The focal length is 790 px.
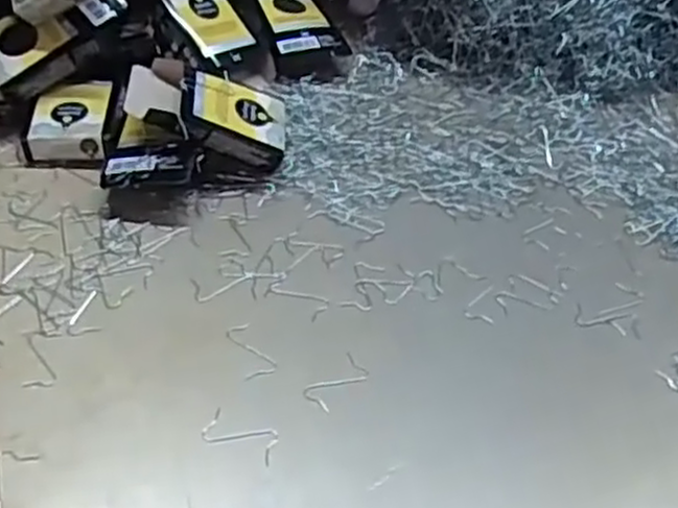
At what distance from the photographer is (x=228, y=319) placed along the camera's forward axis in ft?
1.376

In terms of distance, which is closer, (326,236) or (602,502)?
(602,502)

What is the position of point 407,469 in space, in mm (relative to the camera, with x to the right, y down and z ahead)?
(32, 101, 368)

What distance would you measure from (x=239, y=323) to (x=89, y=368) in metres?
0.079

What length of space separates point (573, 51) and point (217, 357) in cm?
35.4

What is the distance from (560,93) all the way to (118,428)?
0.392m

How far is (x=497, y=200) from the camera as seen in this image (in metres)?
0.503

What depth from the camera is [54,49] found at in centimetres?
50.0

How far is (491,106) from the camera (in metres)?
0.570

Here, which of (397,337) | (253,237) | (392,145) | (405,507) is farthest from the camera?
(392,145)

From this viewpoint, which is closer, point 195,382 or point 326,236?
point 195,382

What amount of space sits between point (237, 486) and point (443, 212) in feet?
0.725

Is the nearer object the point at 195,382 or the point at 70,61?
the point at 195,382

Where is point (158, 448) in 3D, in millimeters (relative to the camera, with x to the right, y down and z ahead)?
(-83, 90, 363)

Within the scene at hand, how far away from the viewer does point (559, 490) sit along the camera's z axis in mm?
365

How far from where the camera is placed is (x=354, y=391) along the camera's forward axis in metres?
0.395

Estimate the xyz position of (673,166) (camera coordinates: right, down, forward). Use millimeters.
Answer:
(227, -60, 539)

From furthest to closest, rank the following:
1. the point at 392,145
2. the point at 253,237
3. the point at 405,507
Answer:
1. the point at 392,145
2. the point at 253,237
3. the point at 405,507

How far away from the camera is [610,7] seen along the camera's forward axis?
57.1 centimetres

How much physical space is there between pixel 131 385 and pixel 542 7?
0.394 m

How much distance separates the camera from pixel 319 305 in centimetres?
43.1

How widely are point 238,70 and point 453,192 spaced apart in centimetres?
18.0

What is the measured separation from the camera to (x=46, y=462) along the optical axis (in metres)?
0.355
